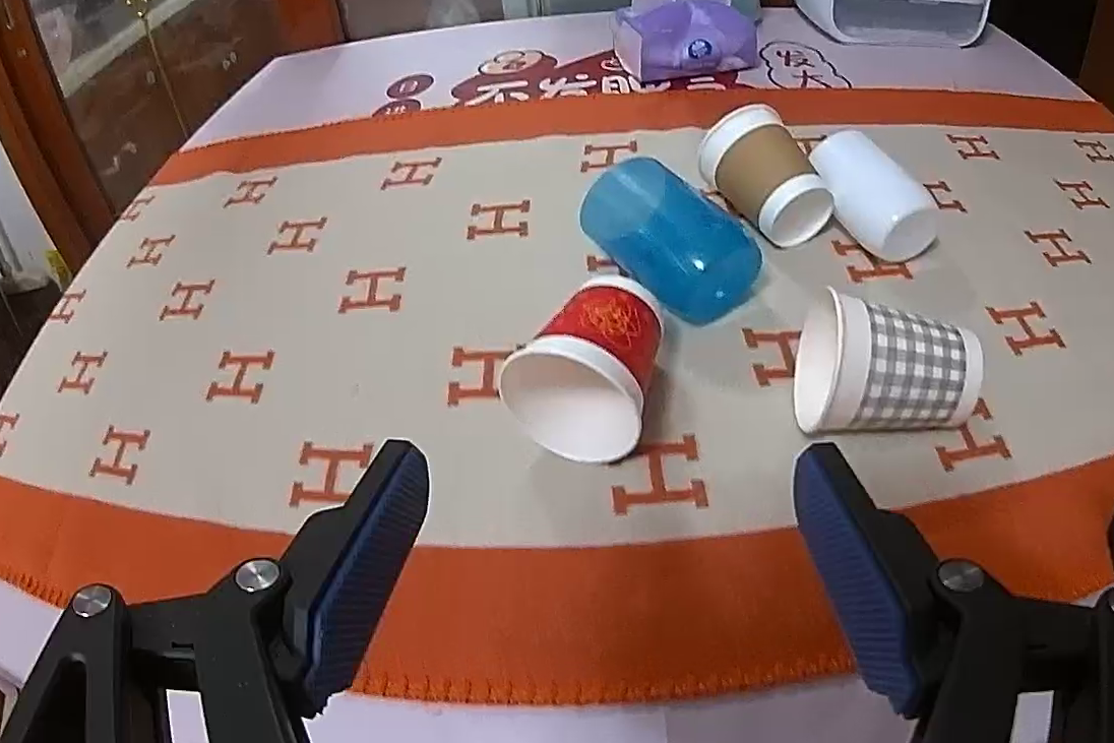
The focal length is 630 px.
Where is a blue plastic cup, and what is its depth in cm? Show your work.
Pixel: (671, 240)
Edge pixels: (597, 176), (744, 301)
Span in pixels = √((744 − 597)² + (301 − 176)²) = 193 px
Physical span ≈ 12.3 cm
Depth = focal length × physical span ÷ span in pixels = 630 × 12.3 ÷ 193 = 40.2 cm
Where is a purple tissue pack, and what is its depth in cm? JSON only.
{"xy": [686, 42], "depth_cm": 62.5}
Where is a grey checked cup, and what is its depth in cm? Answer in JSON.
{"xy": [889, 364], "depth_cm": 27.5}
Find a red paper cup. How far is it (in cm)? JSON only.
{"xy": [590, 367], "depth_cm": 27.8}
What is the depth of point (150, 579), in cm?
25.0
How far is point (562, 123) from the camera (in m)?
0.586
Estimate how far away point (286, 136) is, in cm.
61.7
